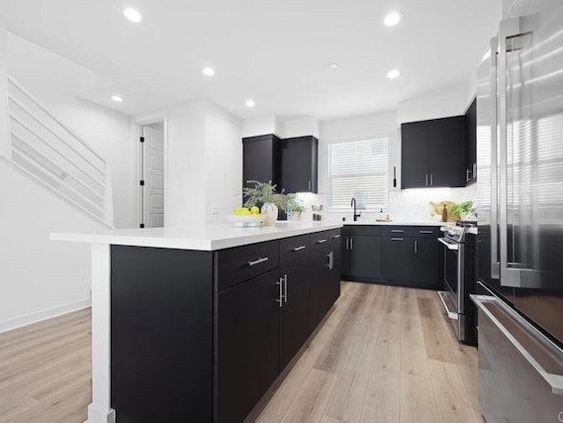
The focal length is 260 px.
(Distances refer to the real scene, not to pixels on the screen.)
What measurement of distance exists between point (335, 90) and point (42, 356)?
4321mm

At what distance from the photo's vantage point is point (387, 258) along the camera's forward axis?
3952 mm

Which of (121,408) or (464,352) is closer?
(121,408)

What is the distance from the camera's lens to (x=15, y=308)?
260 centimetres

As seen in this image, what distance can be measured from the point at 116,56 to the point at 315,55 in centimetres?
234

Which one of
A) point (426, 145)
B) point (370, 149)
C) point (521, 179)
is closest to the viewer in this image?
point (521, 179)

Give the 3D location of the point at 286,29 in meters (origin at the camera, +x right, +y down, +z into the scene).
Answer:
(0.05, -1.82, 2.62)

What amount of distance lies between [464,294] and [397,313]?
79 centimetres

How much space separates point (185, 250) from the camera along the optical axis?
3.61 feet

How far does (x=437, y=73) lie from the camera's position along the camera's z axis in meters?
3.38

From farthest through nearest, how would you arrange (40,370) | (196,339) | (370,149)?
(370,149) > (40,370) > (196,339)

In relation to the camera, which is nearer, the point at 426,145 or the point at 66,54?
the point at 66,54

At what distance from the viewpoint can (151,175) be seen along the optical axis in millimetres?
5304

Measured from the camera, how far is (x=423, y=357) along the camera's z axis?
1.95 m

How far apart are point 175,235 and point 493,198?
136 centimetres

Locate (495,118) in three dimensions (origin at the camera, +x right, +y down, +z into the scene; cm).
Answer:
(84, -36, 100)

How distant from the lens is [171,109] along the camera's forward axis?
4.56m

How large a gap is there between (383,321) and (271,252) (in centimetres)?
182

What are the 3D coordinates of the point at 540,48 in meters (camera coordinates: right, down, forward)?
(0.77, -0.49, 0.76)

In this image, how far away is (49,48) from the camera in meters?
3.03

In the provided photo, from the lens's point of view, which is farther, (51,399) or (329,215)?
(329,215)

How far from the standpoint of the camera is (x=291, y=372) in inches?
69.7

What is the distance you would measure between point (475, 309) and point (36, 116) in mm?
4849
